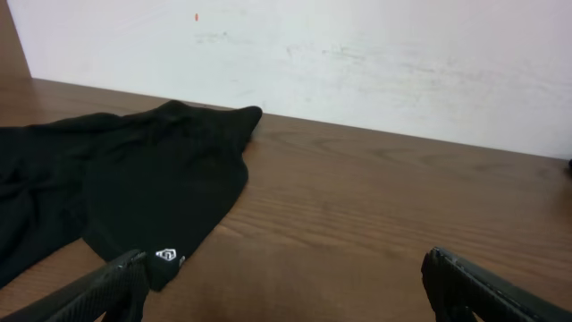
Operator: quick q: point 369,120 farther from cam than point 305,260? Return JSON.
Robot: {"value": true}
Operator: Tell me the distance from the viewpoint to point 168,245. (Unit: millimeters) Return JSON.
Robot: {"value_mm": 285}
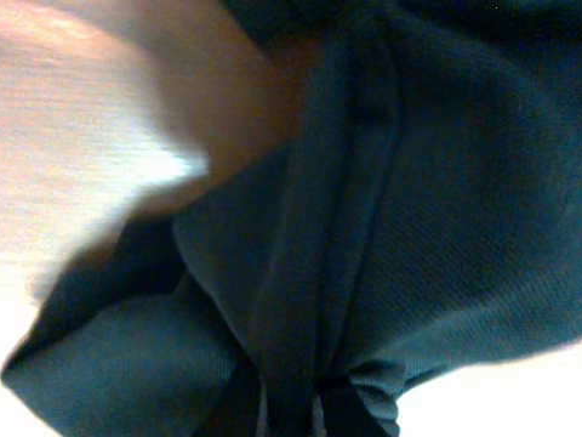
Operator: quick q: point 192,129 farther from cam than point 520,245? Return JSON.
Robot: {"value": true}
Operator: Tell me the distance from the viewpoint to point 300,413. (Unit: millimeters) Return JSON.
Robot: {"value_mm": 80}
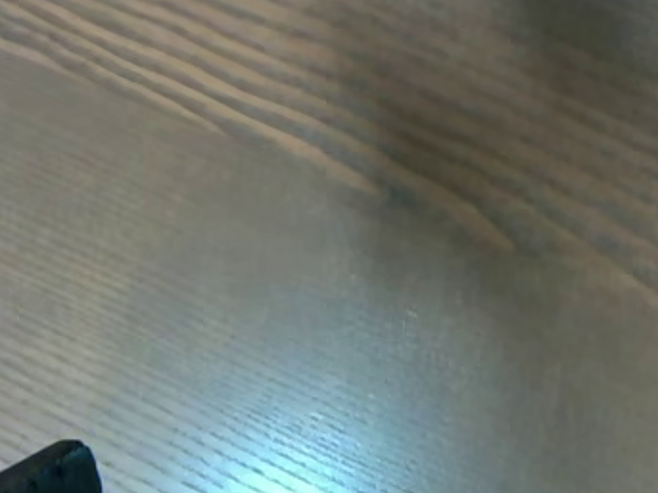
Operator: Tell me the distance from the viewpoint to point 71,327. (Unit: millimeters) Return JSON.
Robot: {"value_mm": 283}
